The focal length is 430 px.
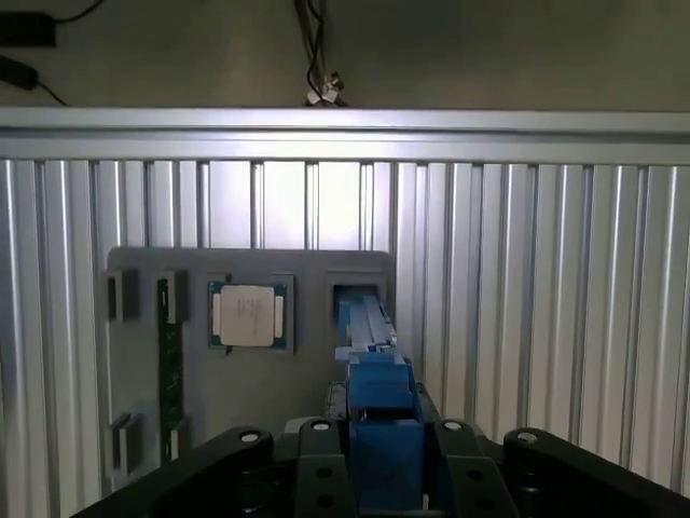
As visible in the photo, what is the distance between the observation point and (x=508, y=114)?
0.298 m

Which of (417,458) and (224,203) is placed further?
(224,203)

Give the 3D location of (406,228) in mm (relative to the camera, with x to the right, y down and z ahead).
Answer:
(45, -26, 306)

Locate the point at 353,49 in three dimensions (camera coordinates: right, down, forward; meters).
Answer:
(0.023, -0.557, 1.095)

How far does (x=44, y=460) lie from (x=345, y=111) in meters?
0.343

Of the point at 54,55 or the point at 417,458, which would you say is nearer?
the point at 417,458

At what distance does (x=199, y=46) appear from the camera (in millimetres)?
1098

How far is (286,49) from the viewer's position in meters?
1.097

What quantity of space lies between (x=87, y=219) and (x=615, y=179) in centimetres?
38.3

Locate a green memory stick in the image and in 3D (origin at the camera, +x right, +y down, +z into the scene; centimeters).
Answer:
(168,357), at (-12.2, 6.5, 29.4)

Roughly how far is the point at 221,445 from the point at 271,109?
252 millimetres

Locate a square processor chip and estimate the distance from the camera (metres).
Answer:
[249, 315], 0.290 metres

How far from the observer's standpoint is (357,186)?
0.304 metres

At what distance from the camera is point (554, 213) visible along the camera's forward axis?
1.002 ft

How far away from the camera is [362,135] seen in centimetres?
30.2

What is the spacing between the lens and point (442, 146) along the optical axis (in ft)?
0.990

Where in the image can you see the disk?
(376, 400)

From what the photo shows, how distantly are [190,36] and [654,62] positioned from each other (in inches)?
47.99

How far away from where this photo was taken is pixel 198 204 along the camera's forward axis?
306 millimetres

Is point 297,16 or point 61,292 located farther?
point 297,16
